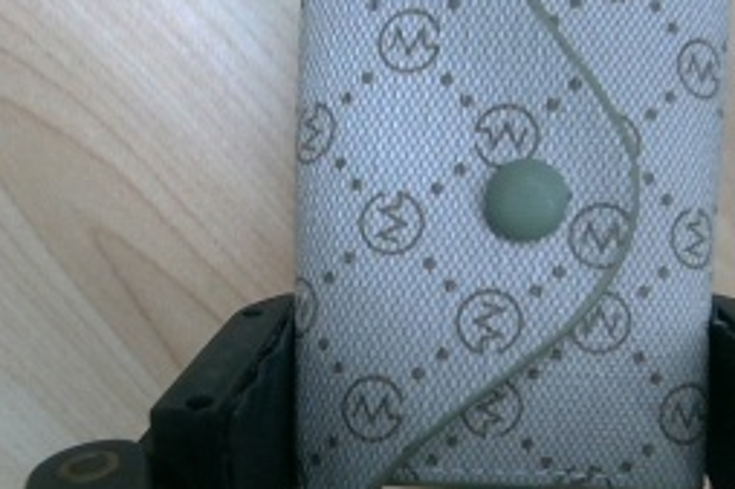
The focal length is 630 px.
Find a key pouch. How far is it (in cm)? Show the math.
Pixel: (513, 224)
Edges: (299, 237), (710, 237)
Size in pixels = 710 − 299 = 411 px
True size ≈ 5.4 cm
Distance = focal length × true size / size in pixels = 630 × 5.4 / 411 = 8.3 cm
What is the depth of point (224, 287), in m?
0.148
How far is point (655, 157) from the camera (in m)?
0.081
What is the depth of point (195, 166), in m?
0.146
